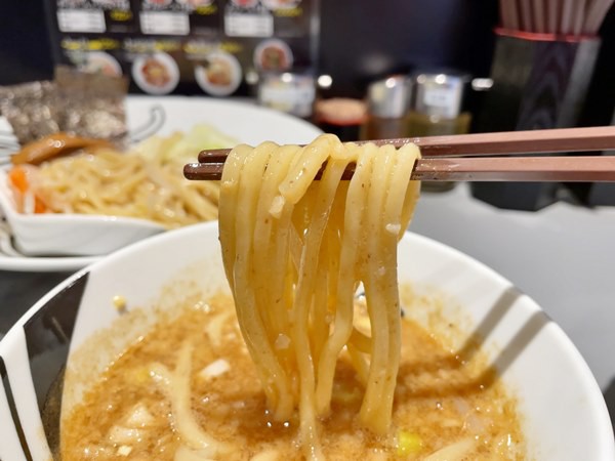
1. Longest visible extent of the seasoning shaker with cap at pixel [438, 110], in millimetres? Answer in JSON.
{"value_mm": 95}
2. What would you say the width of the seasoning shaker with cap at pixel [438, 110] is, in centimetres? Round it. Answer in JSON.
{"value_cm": 5}
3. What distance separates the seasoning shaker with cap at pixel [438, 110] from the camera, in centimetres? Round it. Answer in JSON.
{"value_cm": 65}
